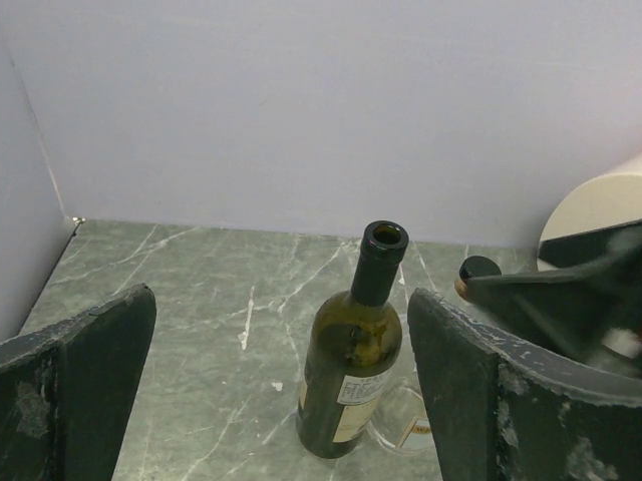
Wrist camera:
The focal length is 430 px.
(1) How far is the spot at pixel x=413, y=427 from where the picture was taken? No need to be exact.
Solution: about 419 mm
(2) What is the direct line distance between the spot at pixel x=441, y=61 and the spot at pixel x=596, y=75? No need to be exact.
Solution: about 198 mm
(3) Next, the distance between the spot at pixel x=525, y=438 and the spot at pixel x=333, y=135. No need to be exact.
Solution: about 559 mm
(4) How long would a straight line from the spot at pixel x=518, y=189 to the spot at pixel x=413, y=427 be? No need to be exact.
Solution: about 416 mm
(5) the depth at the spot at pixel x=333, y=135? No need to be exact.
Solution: about 607 mm
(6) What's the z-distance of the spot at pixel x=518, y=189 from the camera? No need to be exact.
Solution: about 670 mm
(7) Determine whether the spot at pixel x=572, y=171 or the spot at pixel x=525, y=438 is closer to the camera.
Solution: the spot at pixel x=525, y=438
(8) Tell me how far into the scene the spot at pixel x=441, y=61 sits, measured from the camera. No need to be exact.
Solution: about 545 mm
